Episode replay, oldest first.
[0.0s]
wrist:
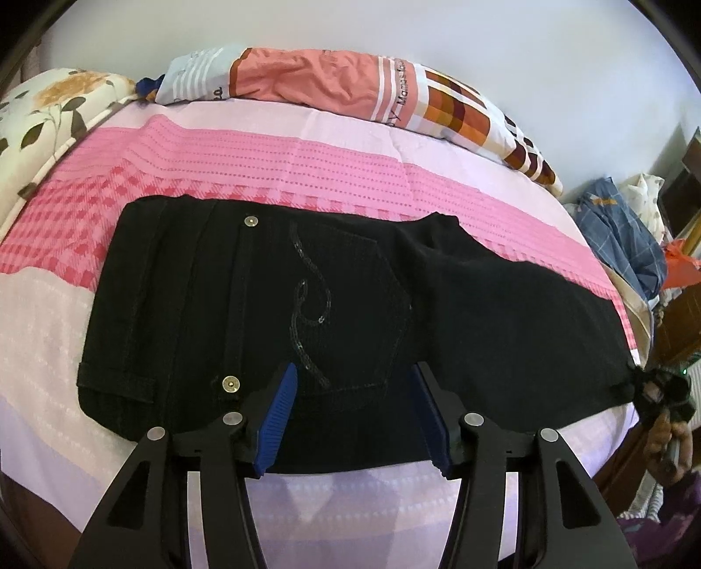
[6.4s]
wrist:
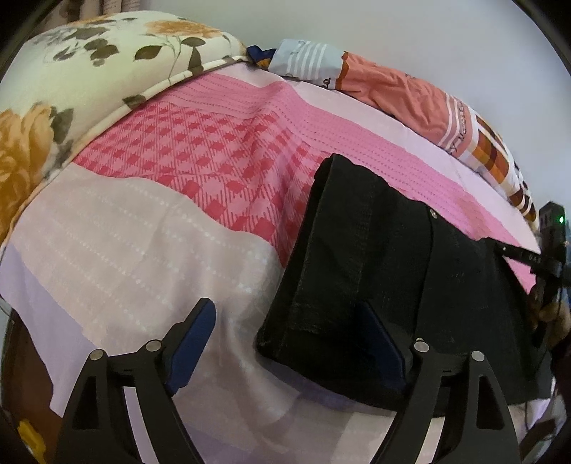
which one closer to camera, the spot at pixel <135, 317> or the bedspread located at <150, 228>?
The spot at pixel <135, 317>.

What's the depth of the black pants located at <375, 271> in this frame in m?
Approximately 0.125 m.

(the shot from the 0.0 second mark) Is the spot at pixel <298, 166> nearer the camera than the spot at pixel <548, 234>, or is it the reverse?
The spot at pixel <298, 166>.

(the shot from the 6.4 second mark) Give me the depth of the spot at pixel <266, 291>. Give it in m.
Approximately 0.132 m.

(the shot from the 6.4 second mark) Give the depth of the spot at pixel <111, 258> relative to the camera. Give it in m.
Approximately 0.123 m.

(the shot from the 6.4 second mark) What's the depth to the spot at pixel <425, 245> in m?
Approximately 0.147 m.

